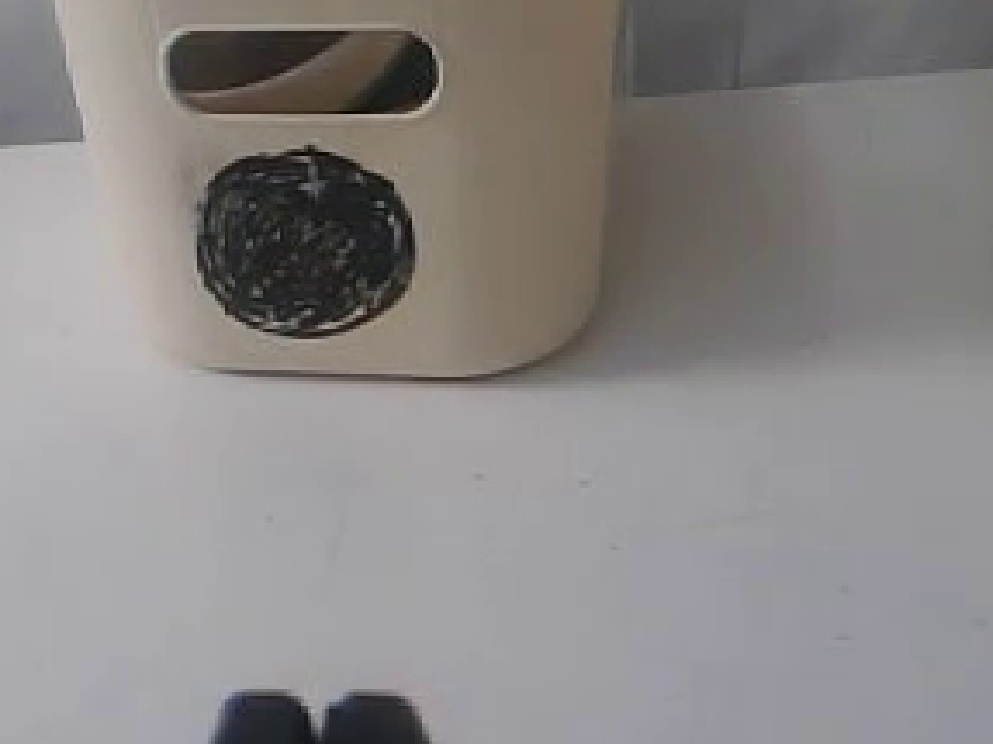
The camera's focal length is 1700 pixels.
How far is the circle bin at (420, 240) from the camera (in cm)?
48.8
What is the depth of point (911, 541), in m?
0.437
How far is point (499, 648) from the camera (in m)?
0.415
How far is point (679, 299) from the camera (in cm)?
55.9
